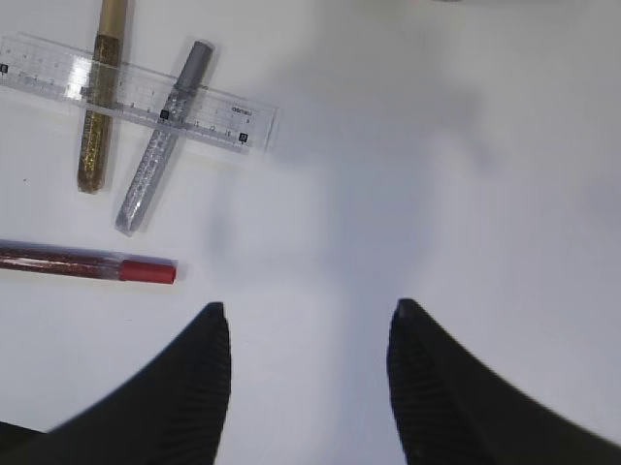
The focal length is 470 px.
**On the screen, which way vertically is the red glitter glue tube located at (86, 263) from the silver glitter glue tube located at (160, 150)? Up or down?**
down

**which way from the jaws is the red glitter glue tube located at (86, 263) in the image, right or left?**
left

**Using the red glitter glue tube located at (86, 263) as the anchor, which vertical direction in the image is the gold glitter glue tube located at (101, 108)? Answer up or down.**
up

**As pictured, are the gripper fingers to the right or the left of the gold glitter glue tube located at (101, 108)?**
right

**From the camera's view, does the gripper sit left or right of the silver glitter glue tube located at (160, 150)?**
right

